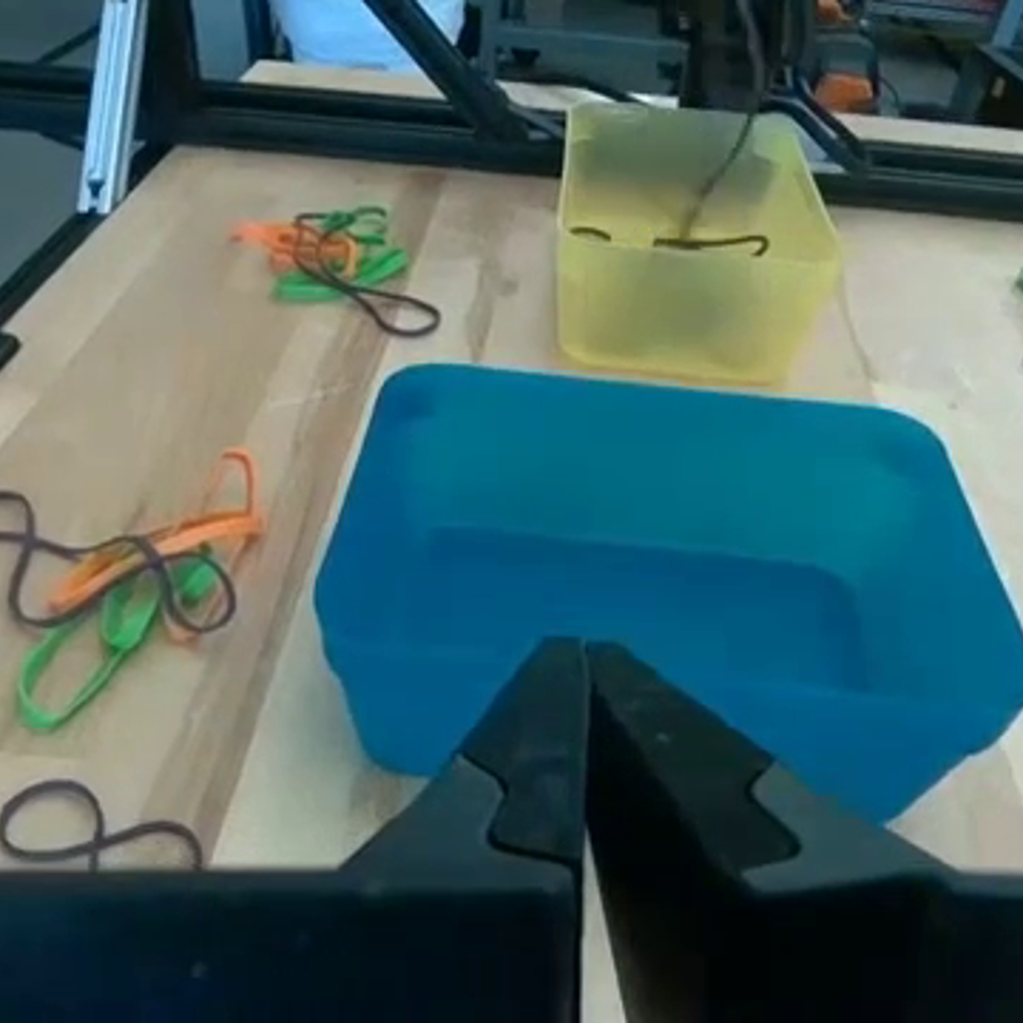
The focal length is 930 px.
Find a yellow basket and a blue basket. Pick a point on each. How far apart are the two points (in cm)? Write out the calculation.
Yellow basket: at (672, 311), depth ≈ 41.7 cm
Blue basket: at (734, 529), depth ≈ 34.3 cm
Difference in the image plane ≈ 9.8 cm
Depth difference = 41.7 - 34.3 = 7.4 cm
Distance = sqrt(difference in the image plane^2 + depth difference^2) = sqrt(9.8^2 + 7.4^2) = 12.3 cm
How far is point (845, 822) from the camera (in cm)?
6.5
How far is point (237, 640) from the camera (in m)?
0.308
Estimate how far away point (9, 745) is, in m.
0.273
